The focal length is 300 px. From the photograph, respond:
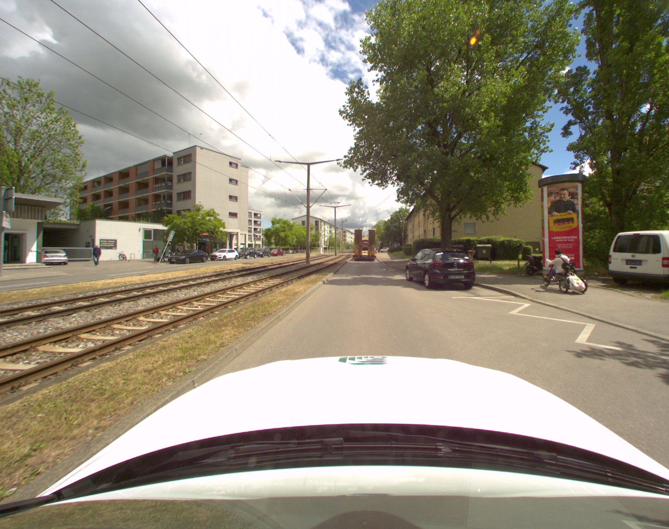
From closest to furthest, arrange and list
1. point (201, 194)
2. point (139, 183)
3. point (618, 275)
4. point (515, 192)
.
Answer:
1. point (618, 275)
2. point (515, 192)
3. point (201, 194)
4. point (139, 183)

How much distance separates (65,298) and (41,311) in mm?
1525

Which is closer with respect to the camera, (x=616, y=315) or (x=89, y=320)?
(x=616, y=315)

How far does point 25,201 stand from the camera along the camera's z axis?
21544 mm

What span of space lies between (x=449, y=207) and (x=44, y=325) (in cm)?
2127

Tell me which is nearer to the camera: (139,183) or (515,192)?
(515,192)

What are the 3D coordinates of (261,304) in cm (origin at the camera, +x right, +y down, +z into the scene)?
(-184, 100, 788)

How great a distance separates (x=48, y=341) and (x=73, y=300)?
5.05 meters

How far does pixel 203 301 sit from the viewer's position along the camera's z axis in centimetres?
987

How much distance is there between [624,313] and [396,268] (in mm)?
15188

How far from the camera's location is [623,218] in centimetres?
1228

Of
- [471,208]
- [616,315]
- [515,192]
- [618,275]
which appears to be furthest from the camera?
[471,208]

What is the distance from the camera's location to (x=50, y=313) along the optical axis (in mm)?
7769

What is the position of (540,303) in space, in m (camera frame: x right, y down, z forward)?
(5.36, 1.01, 7.31)

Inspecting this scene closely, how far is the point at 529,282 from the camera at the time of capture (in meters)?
10.7

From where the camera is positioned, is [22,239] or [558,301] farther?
[22,239]

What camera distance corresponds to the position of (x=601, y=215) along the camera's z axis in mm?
13622

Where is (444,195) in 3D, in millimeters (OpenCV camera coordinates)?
(7534, -4663, 19309)

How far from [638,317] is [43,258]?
37.7 m

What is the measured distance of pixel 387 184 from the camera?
68.3 feet

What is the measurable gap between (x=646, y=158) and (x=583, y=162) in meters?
2.77

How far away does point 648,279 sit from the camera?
8.30m

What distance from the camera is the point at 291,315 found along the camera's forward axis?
6.77 meters
